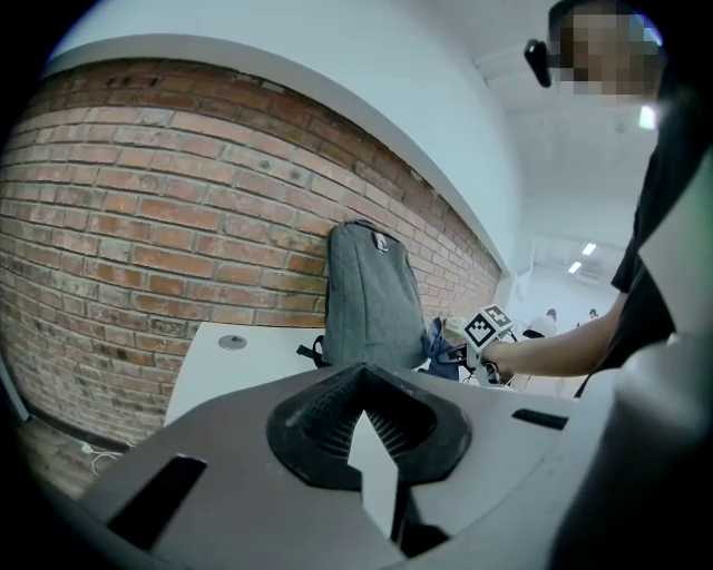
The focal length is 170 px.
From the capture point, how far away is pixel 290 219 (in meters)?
0.420

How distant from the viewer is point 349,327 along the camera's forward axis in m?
0.303

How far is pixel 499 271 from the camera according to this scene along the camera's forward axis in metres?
1.751

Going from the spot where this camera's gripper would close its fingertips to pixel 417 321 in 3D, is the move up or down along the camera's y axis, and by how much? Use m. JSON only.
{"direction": "down", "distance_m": 0.039}

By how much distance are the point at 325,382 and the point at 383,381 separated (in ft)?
0.102

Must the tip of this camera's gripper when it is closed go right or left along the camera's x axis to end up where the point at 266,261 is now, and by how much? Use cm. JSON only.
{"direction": "left", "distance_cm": 25.2}

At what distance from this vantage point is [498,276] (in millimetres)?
1767

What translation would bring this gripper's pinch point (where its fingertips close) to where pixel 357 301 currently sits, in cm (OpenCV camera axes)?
(-1.1, -1.7, 21.2)

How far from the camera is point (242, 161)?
0.312m

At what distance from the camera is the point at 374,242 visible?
19.05 inches

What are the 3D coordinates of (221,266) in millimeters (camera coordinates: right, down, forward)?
(-343, -39, 349)

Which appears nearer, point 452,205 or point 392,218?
point 392,218

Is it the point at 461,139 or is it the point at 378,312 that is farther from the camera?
the point at 461,139

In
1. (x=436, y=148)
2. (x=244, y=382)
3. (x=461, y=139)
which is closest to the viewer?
(x=244, y=382)

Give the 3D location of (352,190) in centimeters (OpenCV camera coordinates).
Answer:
(-2.0, -29.3, 49.7)

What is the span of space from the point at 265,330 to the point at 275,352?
0.342 feet

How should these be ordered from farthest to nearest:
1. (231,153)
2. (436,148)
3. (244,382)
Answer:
(436,148) → (231,153) → (244,382)

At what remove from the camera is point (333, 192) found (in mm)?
465

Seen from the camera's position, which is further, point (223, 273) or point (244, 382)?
point (223, 273)

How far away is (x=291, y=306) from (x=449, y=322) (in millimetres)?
985

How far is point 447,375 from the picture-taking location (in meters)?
0.363

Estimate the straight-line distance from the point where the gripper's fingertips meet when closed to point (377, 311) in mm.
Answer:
217

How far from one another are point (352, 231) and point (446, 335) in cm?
110.6

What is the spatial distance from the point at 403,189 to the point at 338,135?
12.64 inches

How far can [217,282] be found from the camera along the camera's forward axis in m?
0.351

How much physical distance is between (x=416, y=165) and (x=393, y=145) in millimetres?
123

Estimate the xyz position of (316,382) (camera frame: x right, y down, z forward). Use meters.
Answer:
(-0.022, 0.052, 0.079)
